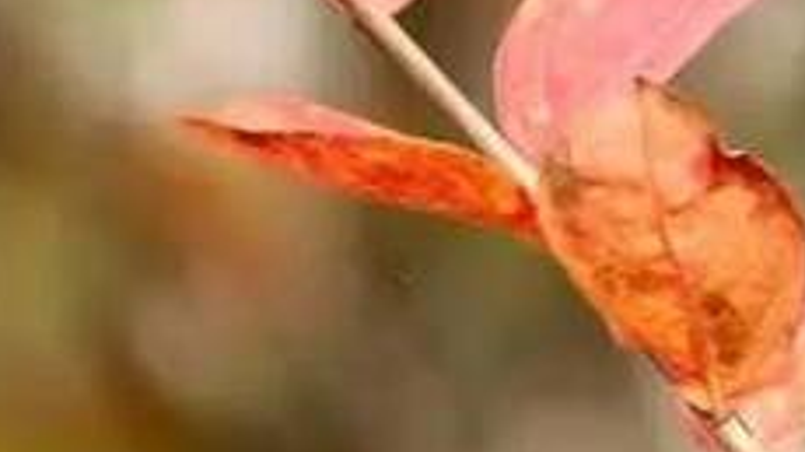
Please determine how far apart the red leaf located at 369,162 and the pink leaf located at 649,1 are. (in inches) Around 1.5 inches.
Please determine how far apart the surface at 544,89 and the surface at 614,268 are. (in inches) Around 1.2 inches.
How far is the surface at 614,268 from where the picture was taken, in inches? Around 18.3 inches.
